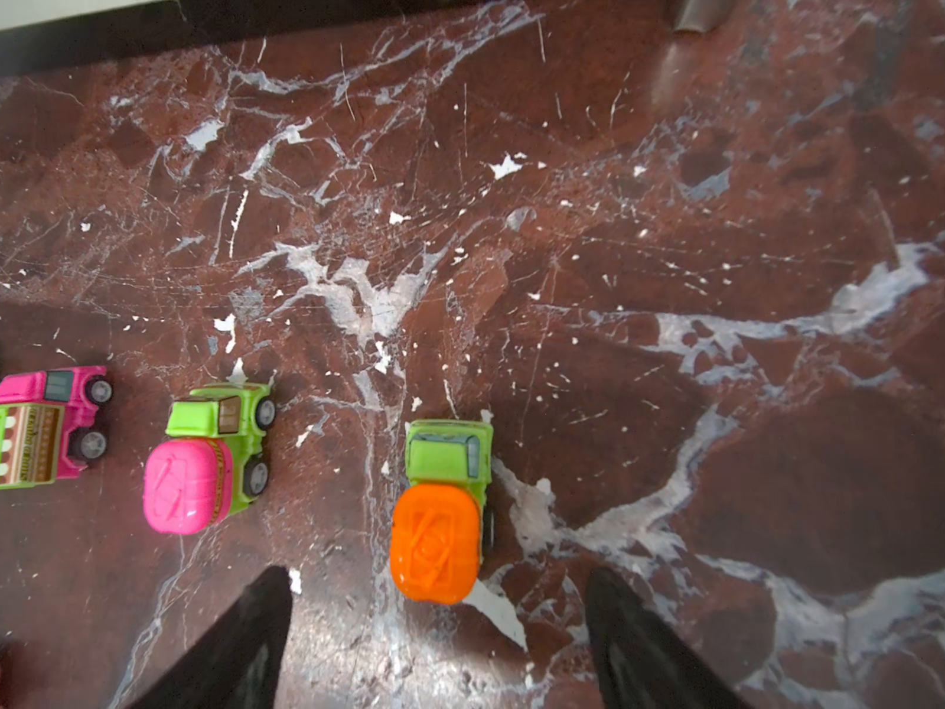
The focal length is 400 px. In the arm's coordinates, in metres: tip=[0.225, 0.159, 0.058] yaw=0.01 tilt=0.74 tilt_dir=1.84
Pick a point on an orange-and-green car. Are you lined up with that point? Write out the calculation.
Orange-and-green car: at (437, 527)
Where the gripper would land, going straight down: (440, 569)
Offset right in the picture ≈ -0.001 m
Offset up in the picture ≈ 0.010 m
Picture right, in the arm's axes = (cos(yaw), sin(yaw)) = (cos(0.01), sin(0.01)) = (1.000, 0.010)
Picture up, in the arm's axes = (-sin(yaw), cos(yaw)) = (-0.010, 1.000)
Move = offset right * picture right + offset up * picture up = -0.001 * (1.000, 0.010) + 0.010 * (-0.010, 1.000) = (-0.001, 0.010) m
Target = tip + move = (0.225, 0.159) + (-0.001, 0.010) = (0.224, 0.169) m
Distance to move = sqrt((-0.001)^2 + 0.010^2) = 0.010 m
Lined up (within 0.02 m)? 0.010 < 0.02, so yes
